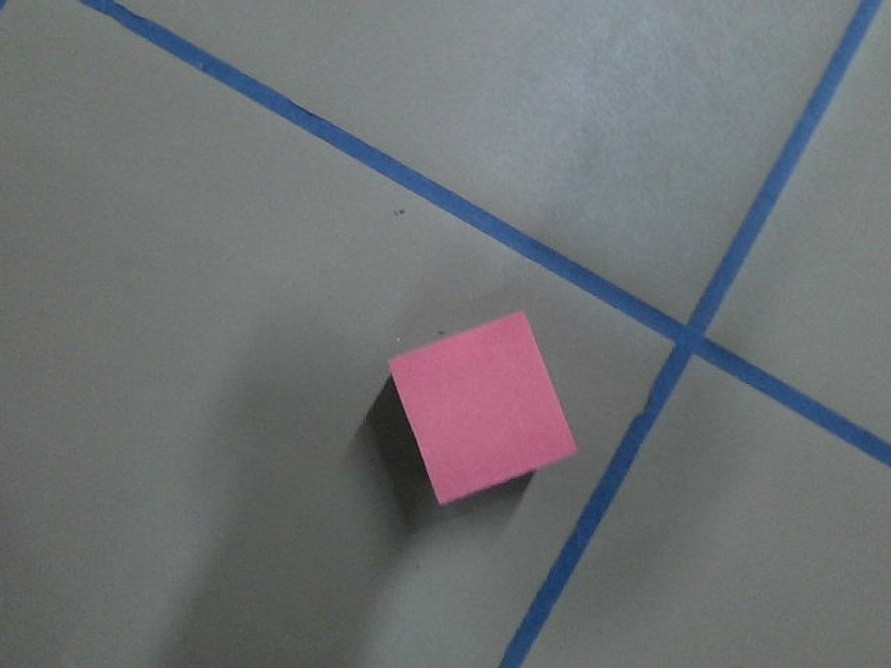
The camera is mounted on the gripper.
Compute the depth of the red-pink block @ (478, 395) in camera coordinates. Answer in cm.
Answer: 25.9 cm
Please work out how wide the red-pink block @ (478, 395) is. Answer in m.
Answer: 0.059 m
